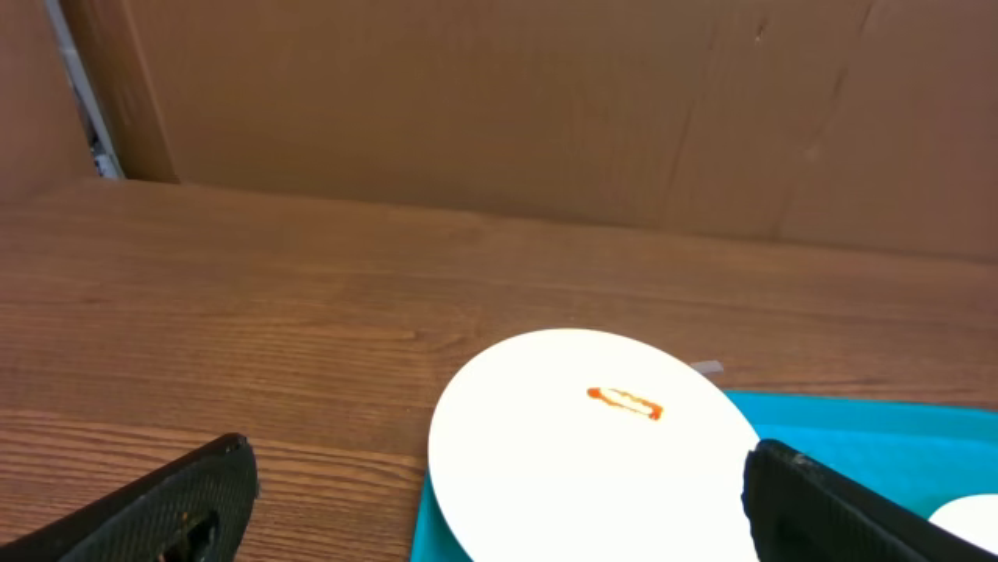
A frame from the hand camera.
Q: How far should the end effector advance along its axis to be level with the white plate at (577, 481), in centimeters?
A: 13.4 centimeters from the fingertips.
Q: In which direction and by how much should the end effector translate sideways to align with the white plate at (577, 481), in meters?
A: For the white plate at (577, 481): 0.043 meters right.
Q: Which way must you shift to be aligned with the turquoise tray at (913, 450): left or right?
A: I'm going with right.
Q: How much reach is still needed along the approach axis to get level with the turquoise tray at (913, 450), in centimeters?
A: 17.9 centimeters forward.
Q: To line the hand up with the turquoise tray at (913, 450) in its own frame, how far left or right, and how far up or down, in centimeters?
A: Move the gripper 27.2 centimeters right and 17.3 centimeters down.
